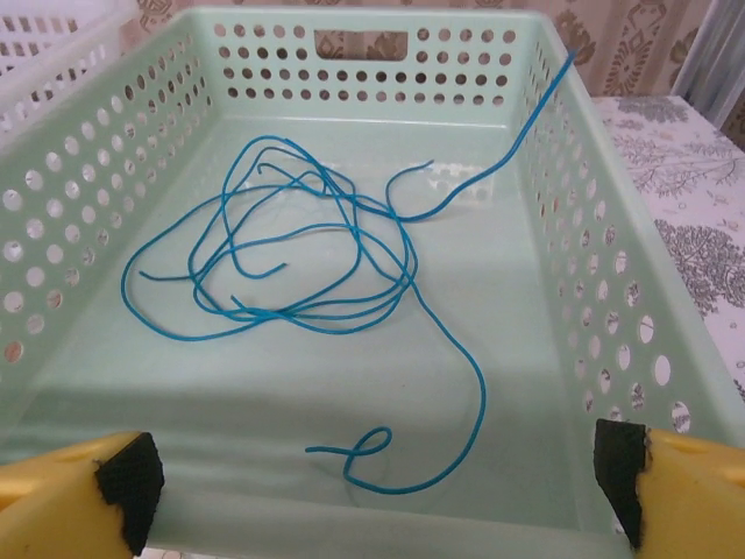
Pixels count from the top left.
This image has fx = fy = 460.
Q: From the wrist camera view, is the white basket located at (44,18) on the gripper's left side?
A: Yes.
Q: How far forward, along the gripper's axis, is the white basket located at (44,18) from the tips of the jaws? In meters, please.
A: Roughly 0.249 meters ahead of the tips.
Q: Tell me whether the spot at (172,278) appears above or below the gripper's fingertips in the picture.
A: In the picture, the spot at (172,278) is above the gripper's fingertips.
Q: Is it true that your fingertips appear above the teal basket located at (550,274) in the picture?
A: No.
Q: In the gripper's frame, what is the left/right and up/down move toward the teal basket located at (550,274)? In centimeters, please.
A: The sideways and vertical offset from the gripper's axis to the teal basket located at (550,274) is 8.8 centimeters to the right and 2.3 centimeters down.
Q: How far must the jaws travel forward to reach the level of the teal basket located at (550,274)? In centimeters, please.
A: Around 13.8 centimeters to go.
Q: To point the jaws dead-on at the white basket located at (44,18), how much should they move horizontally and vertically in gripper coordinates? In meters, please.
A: The sideways and vertical offset from the gripper's axis to the white basket located at (44,18) is 0.201 meters to the left and 0.100 meters up.
